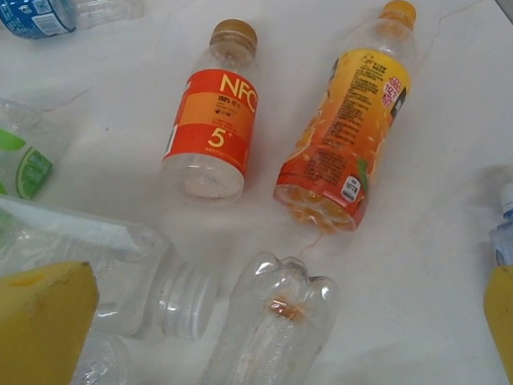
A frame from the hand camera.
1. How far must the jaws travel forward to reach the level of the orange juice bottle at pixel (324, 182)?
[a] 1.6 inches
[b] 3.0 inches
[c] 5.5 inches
[c] 5.5 inches
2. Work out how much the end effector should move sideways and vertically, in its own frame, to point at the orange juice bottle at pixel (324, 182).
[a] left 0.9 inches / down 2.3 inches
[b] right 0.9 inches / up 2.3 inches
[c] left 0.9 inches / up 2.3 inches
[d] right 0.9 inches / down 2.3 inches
[d] right 0.9 inches / down 2.3 inches
